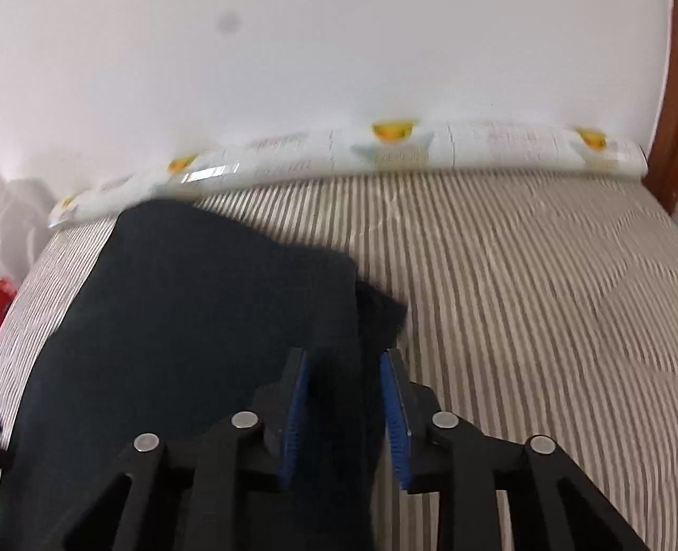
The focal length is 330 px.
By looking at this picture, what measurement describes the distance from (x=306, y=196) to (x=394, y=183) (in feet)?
0.304

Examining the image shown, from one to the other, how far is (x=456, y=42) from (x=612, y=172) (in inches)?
9.53

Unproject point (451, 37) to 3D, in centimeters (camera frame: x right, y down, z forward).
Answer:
(11.4, -24.4, 25.7)

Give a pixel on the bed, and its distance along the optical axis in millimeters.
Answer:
(550, 311), 205 millimeters

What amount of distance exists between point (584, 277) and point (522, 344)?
9.4 cm

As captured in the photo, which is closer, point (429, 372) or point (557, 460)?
point (557, 460)

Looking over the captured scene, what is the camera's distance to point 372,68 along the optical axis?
292 mm

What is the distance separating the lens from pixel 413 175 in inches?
12.98

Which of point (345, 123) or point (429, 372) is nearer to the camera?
point (429, 372)

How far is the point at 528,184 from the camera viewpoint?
0.303m

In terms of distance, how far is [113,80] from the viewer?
0.939 ft

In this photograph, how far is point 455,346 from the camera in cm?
20.3

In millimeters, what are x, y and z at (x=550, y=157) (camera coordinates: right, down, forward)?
(233, -131, 291)

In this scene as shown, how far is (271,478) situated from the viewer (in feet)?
0.199

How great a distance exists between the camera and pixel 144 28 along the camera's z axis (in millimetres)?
243

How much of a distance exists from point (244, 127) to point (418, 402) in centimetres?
36.0

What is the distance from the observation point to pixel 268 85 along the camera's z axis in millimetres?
308

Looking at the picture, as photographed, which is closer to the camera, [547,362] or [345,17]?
[547,362]
